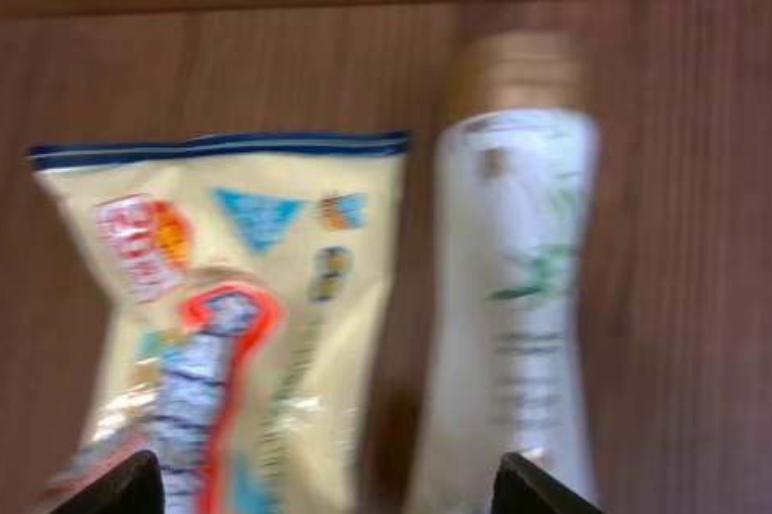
If the gold cap located at 514,70 were stacked directly on top of the packet located at 234,226, which way would the gold cap located at 514,70 have to shift sideways in the image: left or right?

left

If the gripper needs to retreat from the gold cap located at 514,70, does it go right or left from the camera's viewpoint?

left

Would someone who claims the packet located at 234,226 lies right of the image centre be mistaken?

yes

